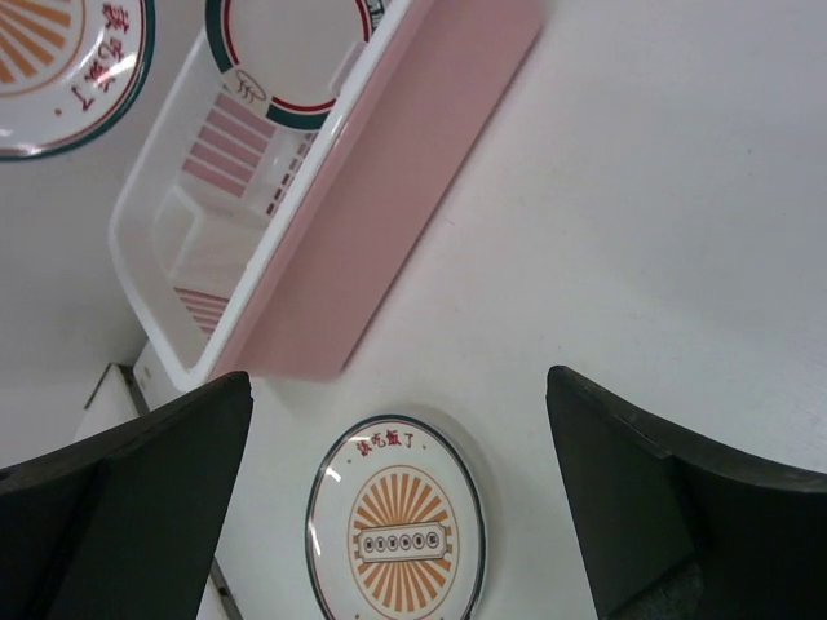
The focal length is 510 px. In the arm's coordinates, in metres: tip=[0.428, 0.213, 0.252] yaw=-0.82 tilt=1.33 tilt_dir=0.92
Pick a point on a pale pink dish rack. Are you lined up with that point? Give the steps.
Pale pink dish rack: at (303, 233)
Spot straight below the gripper: (619, 454)
Error right in the image: about -0.149 m
Error up in the image: about 0.147 m
Image right, in the arm's axes = (cos(yaw), sin(yaw)) = (cos(-0.82), sin(-0.82)) = (0.682, -0.731)
Image up, in the arm's axes = (-sin(yaw), cos(yaw)) = (0.731, 0.682)
Move = error right * image right + error up * image up = -0.149 * (0.682, -0.731) + 0.147 * (0.731, 0.682) = (0.006, 0.209) m
Target = tip + move = (0.428, 0.213) + (0.006, 0.209) = (0.434, 0.422) m
Length of the move = sqrt(0.006^2 + 0.209^2) = 0.209 m
Lined up (within 0.02 m)? 0.209 >= 0.02, so no
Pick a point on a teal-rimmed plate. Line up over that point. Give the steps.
Teal-rimmed plate: at (282, 54)
Spot straight below the gripper: (619, 454)
Error right in the image: about -0.206 m
Error up in the image: about 0.364 m
Image right, in the arm's axes = (cos(yaw), sin(yaw)) = (cos(-0.82), sin(-0.82)) = (0.682, -0.731)
Image up, in the arm's axes = (-sin(yaw), cos(yaw)) = (0.731, 0.682)
Move = error right * image right + error up * image up = -0.206 * (0.682, -0.731) + 0.364 * (0.731, 0.682) = (0.126, 0.399) m
Target = tip + move = (0.428, 0.213) + (0.126, 0.399) = (0.554, 0.612) m
Length of the move = sqrt(0.126^2 + 0.399^2) = 0.418 m
Lined up to begin with (within 0.02 m)? 0.418 >= 0.02, so no
